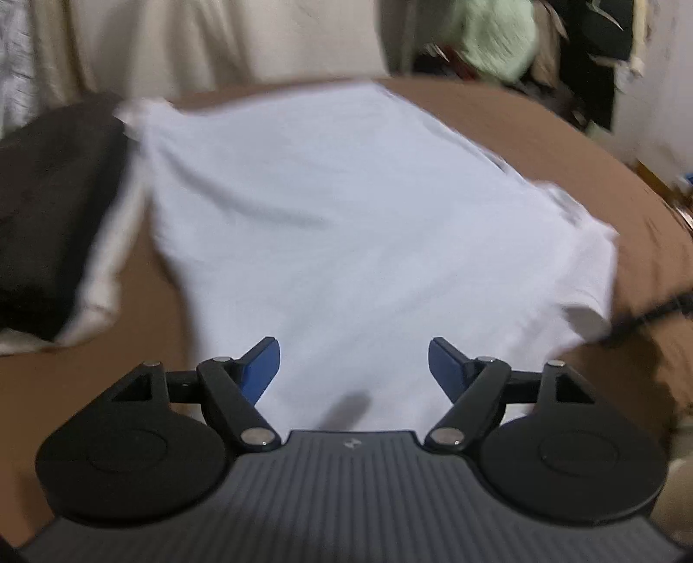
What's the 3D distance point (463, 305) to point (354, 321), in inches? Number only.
3.6

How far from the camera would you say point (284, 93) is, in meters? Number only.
0.577

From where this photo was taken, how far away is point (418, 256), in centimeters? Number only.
29.0

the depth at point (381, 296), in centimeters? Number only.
25.8

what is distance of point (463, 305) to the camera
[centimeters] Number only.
25.6

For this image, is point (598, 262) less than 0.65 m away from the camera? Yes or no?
yes

